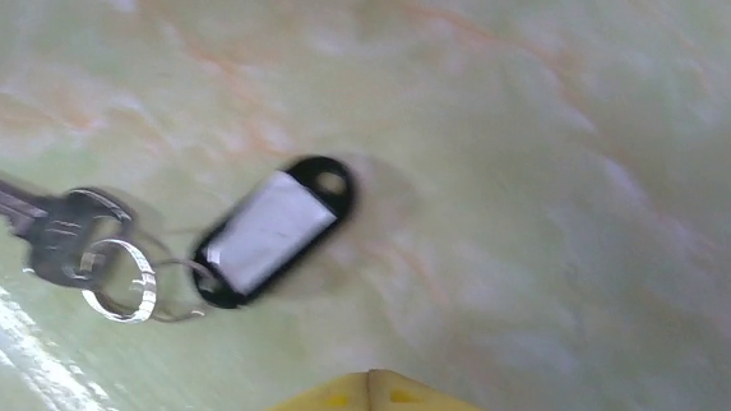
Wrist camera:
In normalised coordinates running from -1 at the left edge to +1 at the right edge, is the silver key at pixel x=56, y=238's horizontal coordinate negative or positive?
negative
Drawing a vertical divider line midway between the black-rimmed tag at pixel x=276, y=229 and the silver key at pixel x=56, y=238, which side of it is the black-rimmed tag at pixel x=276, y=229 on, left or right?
right
